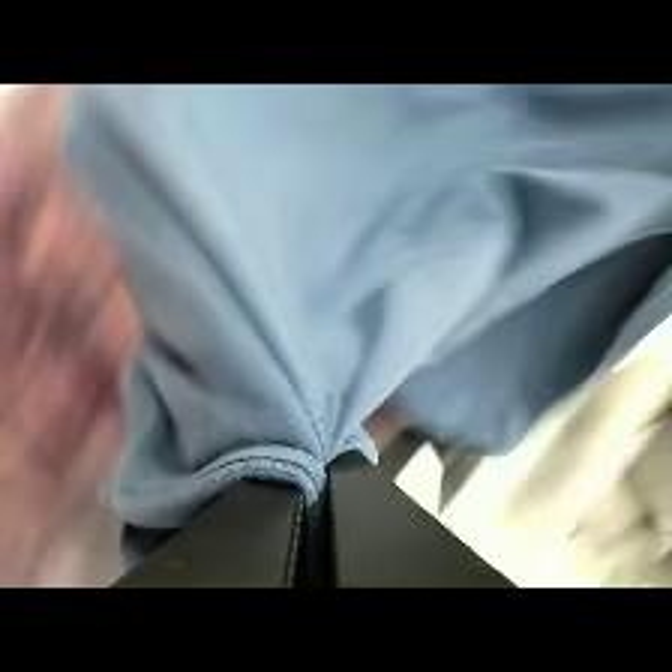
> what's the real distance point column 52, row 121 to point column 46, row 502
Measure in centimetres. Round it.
20
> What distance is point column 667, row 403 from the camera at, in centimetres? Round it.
70
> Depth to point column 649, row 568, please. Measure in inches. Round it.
27
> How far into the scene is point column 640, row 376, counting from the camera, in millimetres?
693
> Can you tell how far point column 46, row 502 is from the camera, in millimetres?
385
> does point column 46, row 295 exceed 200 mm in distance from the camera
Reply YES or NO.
YES
